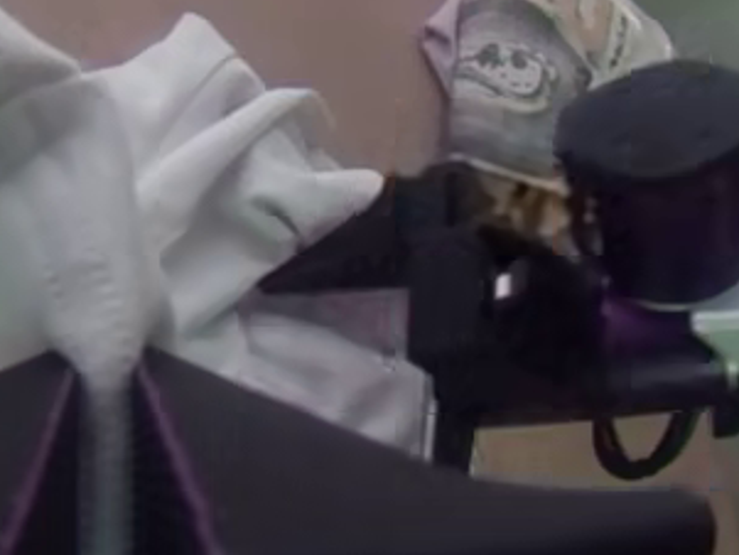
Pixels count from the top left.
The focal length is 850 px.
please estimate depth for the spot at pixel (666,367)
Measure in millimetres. 289mm
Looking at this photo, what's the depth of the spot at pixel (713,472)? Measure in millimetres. 770mm
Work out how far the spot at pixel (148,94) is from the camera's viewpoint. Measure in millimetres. 370mm
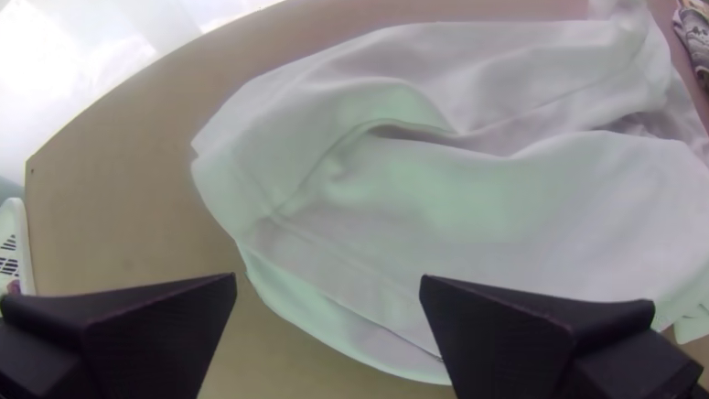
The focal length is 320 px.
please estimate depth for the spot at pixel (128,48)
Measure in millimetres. 406mm
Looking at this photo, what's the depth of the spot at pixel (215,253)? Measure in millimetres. 205mm
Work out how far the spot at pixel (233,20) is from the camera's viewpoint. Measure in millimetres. 252mm
